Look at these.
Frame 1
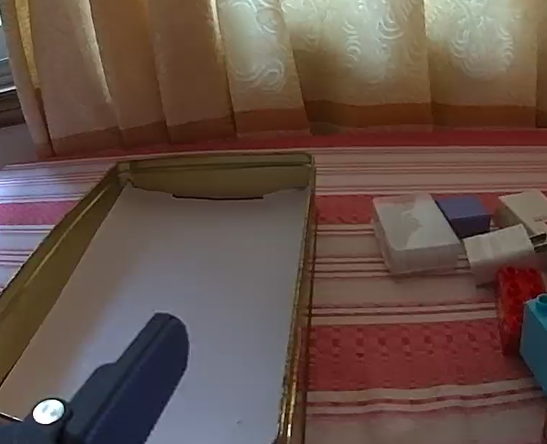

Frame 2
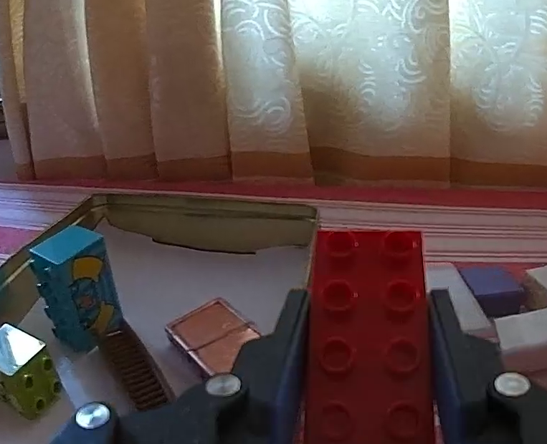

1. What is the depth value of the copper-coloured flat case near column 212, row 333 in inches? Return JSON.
{"answer_in": 9.3}
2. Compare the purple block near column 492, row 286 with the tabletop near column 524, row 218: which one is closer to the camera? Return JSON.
{"answer": "purple block"}
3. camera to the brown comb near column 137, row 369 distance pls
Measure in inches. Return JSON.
{"answer_in": 8.4}
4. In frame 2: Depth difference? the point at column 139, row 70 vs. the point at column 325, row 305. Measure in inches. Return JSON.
{"answer_in": 13.8}
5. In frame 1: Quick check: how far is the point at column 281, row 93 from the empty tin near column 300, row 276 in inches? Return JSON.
{"answer_in": 13.3}
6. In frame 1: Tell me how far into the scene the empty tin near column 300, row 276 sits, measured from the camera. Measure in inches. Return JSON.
{"answer_in": 9.3}
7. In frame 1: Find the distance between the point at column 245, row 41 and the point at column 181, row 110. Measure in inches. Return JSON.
{"answer_in": 4.9}
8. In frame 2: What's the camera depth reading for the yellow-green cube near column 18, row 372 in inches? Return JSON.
{"answer_in": 7.1}
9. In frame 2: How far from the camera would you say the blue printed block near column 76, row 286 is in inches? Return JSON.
{"answer_in": 9.0}
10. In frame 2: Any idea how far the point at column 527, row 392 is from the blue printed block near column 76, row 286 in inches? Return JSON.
{"answer_in": 8.9}
